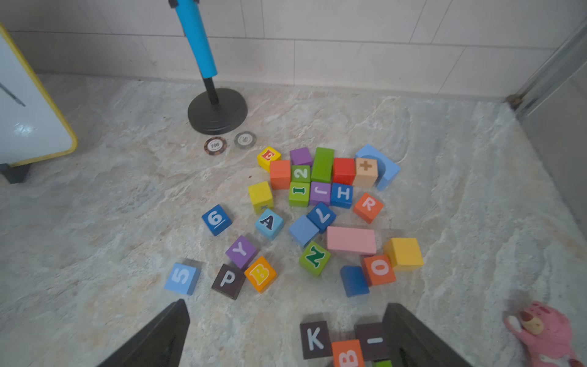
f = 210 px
- When listing objects in order starting from the image's right edge, does the cube at x=217, y=219 come after or before the gripper?
- after
- Shifting the gripper to the camera's left: is that moving closer to the plain pink block at x=347, y=240?
- no
- After a left-right flip of the image, is the cube at x=217, y=219 to the left or right of the dark block at x=315, y=330?
- right
